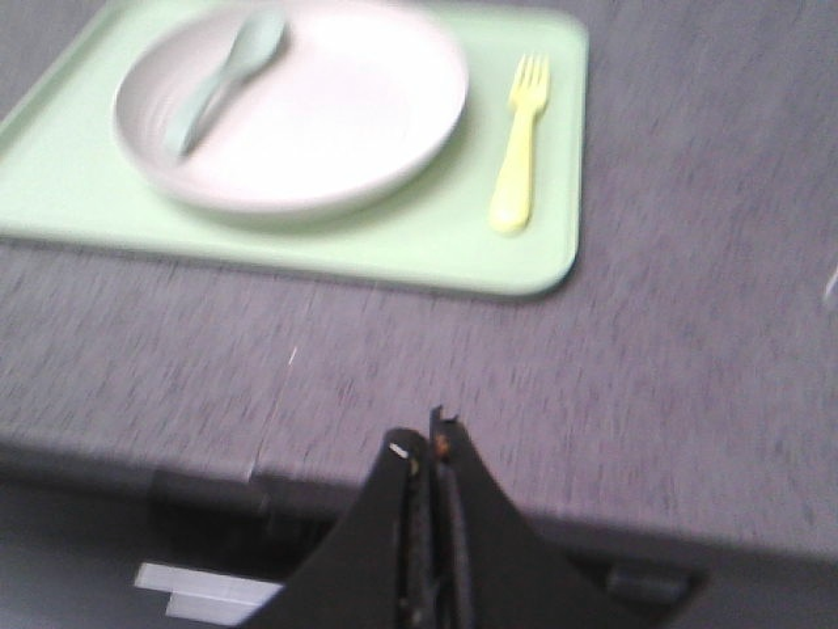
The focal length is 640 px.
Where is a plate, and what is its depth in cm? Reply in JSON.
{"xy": [359, 101], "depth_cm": 45.6}
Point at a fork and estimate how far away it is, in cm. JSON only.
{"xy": [511, 206], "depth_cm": 38.7}
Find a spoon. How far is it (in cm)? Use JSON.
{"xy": [257, 39], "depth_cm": 47.7}
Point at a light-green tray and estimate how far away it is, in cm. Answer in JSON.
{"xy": [71, 189], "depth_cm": 40.9}
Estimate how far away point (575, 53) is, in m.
0.485
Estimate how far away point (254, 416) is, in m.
0.311
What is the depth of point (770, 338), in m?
0.331
